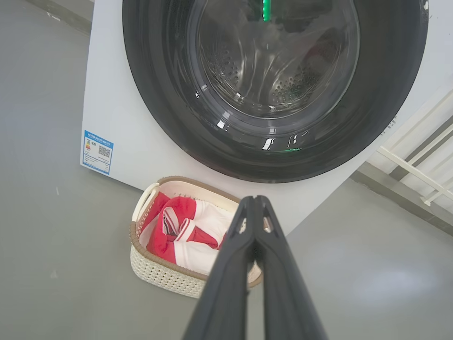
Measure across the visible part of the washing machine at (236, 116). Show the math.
Actual size ≈ 69.4 cm
Endpoints: (83, 116), (409, 116)
Apparent size = 409 − 83 = 326 px
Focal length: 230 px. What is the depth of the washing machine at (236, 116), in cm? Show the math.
Distance = focal length × actual size ÷ apparent size = 230 × 69.4 ÷ 326 = 49.0 cm
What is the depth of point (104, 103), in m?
0.48
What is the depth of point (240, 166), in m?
0.51
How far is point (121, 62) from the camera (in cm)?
42.3
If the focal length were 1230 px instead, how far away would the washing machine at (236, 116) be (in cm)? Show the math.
Distance = focal length × actual size ÷ apparent size = 1230 × 69.4 ÷ 326 = 261.8 cm
